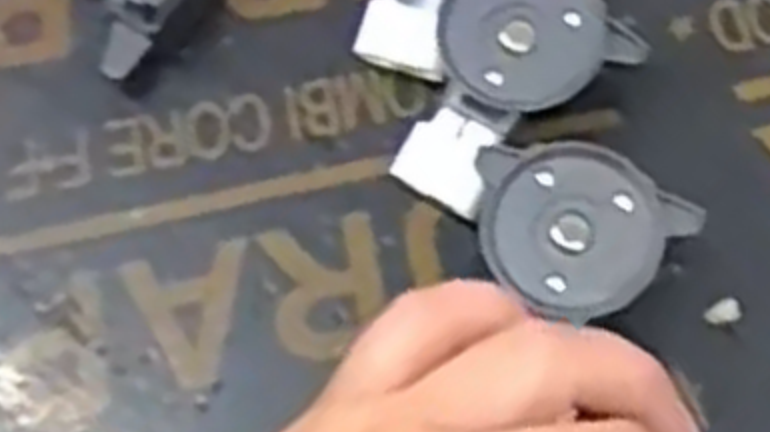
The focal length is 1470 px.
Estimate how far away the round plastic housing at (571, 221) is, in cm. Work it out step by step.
Endpoints: (467, 219), (705, 219)
Real size ≈ 6.0 cm
Size in the image = 705 - 467 = 238 px
Depth = focal length · real size / size in the image = 1470 · 6.0 / 238 = 37.1 cm
